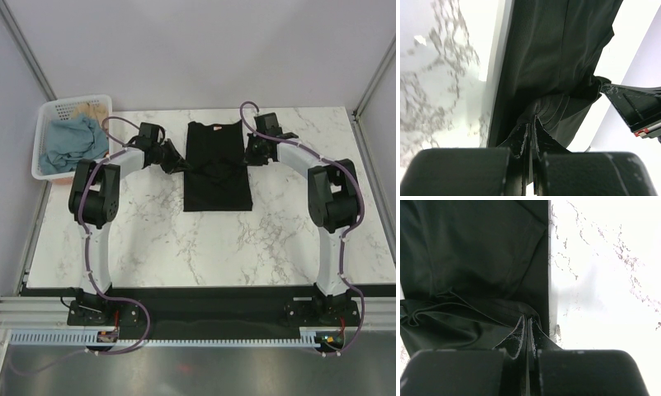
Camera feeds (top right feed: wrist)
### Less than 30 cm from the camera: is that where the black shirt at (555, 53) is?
Yep

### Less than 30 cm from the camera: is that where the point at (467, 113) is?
Yep

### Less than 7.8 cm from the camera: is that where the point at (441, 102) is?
Nope

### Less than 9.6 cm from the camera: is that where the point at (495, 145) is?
Nope

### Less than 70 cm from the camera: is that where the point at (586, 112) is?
Yep

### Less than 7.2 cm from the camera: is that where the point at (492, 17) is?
Nope

